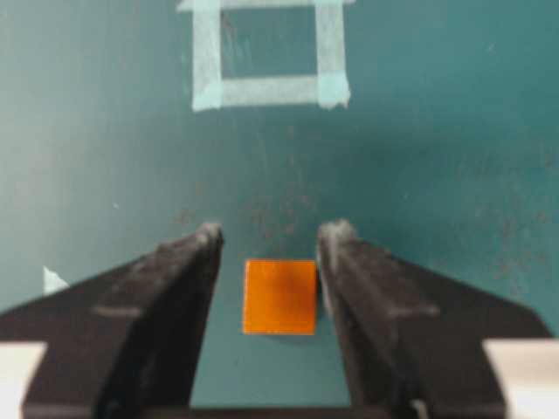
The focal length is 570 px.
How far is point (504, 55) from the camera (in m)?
0.231
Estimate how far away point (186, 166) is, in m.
0.227
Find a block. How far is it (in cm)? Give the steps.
Location: (279, 298)
Edges: (243, 296), (318, 297)
Size in the image = sqrt((318 - 243)^2 + (297 - 296)^2) = 75 px
True size: about 2.6 cm
Distance = focal length * true size / size in the image = 570 * 2.6 / 75 = 19.8 cm
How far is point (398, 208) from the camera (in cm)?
22.1
